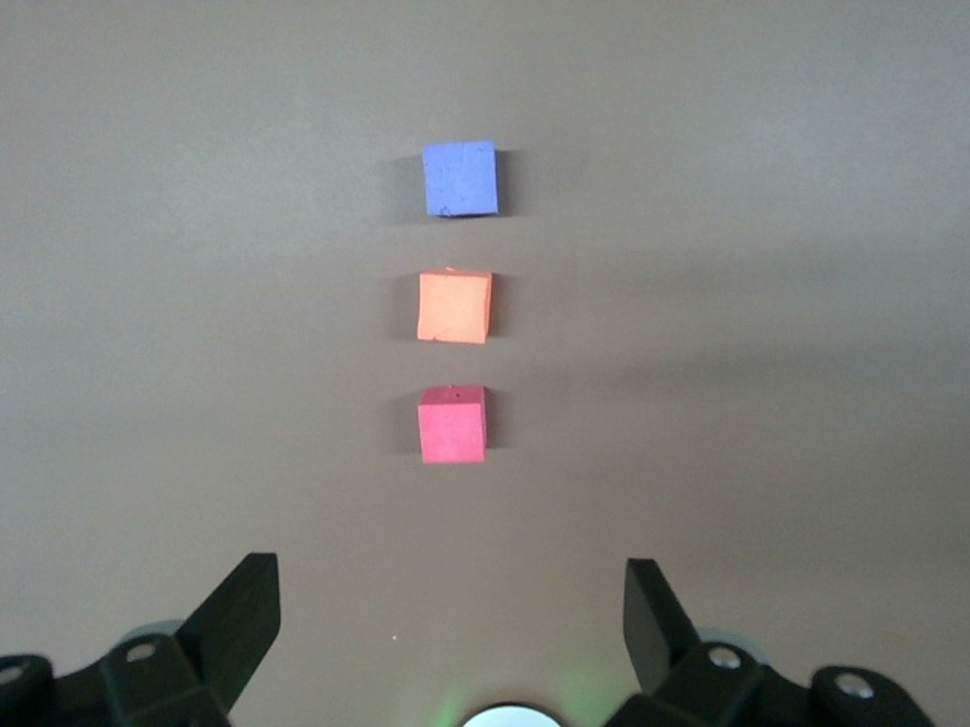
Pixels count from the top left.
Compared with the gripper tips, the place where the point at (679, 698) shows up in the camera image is lower.
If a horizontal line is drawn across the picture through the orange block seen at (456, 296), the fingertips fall below it.
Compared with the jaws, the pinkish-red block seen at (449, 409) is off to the left.
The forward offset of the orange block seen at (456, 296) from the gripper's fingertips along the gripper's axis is 37.4 centimeters.
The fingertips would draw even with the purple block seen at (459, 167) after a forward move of 35.5 centimeters.
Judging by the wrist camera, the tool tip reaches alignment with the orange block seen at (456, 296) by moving up.
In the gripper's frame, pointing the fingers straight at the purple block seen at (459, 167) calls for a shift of 1.6 centimeters to the left and 20.5 centimeters up.
